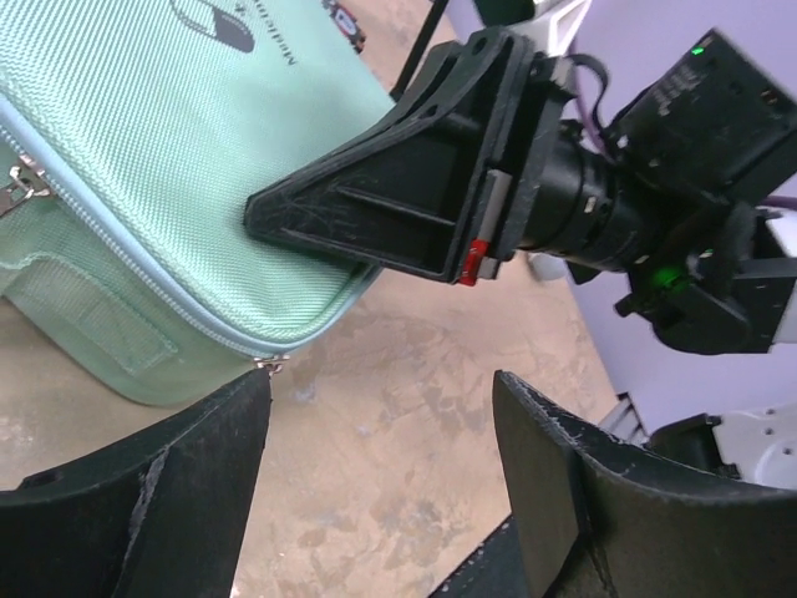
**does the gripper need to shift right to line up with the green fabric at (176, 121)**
No.

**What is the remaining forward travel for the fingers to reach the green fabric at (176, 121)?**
Approx. 3.4 in.

